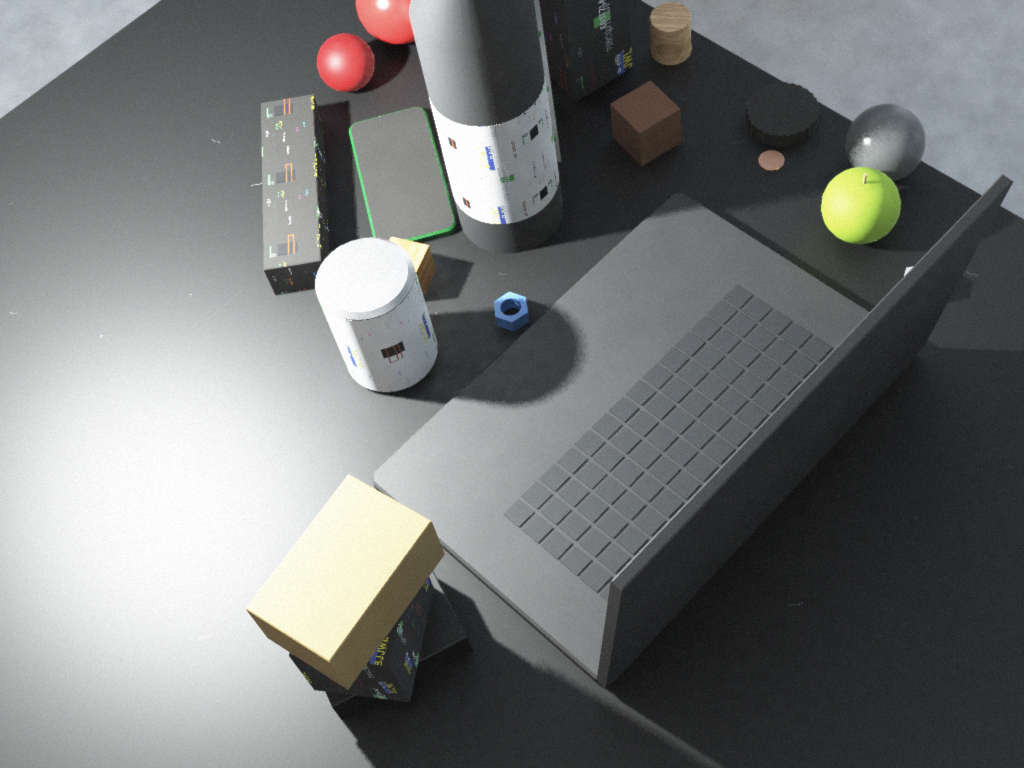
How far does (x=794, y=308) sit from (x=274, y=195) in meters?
0.439

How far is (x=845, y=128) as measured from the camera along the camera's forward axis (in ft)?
3.780

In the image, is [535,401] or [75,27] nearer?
[535,401]

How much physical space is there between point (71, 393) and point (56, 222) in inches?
7.32

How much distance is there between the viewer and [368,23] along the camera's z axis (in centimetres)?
123.2

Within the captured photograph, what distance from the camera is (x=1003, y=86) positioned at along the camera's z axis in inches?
83.20

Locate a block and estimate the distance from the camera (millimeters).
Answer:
(646, 123), 1127 millimeters

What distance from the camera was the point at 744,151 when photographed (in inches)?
45.38

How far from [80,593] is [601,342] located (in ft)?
1.428

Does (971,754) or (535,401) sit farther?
(535,401)

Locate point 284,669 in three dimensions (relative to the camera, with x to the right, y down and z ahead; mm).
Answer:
(-160, 201, 960)

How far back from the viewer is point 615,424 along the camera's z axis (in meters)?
1.016

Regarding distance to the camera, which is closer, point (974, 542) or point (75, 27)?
point (974, 542)

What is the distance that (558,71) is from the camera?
1.201m

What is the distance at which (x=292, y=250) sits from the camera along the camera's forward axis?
111.0 centimetres

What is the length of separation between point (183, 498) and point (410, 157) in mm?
357

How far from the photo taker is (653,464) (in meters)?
0.996

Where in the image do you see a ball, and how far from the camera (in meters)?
(886, 140), 1.069 meters

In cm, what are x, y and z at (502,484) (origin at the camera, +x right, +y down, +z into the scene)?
(-0.7, 7.4, 100.2)
